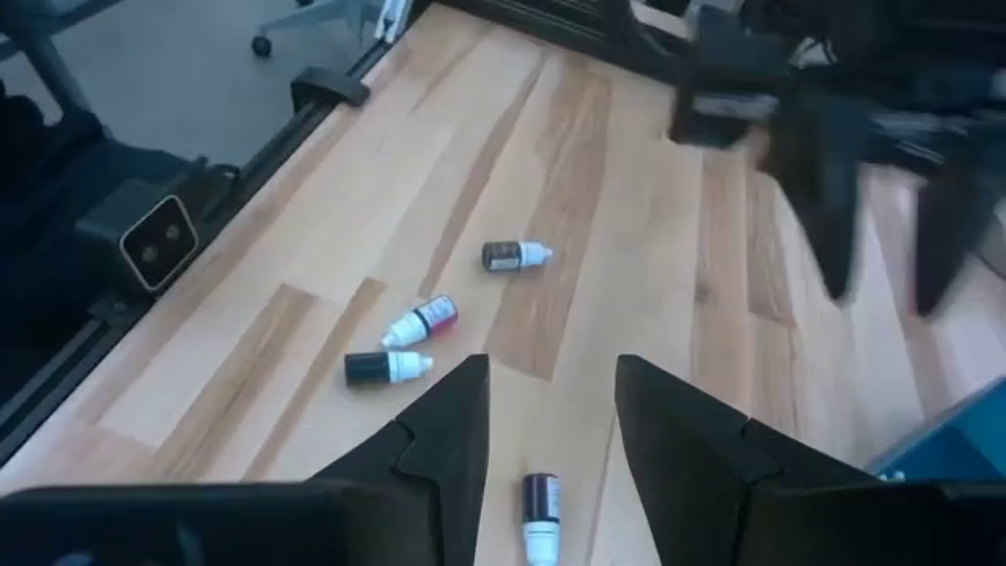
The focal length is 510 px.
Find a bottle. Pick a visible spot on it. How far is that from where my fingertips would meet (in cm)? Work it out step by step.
Where the fingertips would meet: pixel (553, 373), depth ~ 10.9 cm
Bottle: pixel (431, 316), depth ~ 30.3 cm
Ahead = object depth - fingertip depth = 30.3 - 10.9 = 19.4 cm
Right of the fingertips ~ -5.3 cm
Down from the fingertips ~ -0.1 cm
Total distance = sqrt(ahead**2 + right**2 + down**2) = sqrt(19.4**2 + (-5.3)**2 + (-0.1)**2) = 20.1 cm
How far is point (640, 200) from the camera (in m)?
0.43
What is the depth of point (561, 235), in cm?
39.0
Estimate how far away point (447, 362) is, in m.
0.31
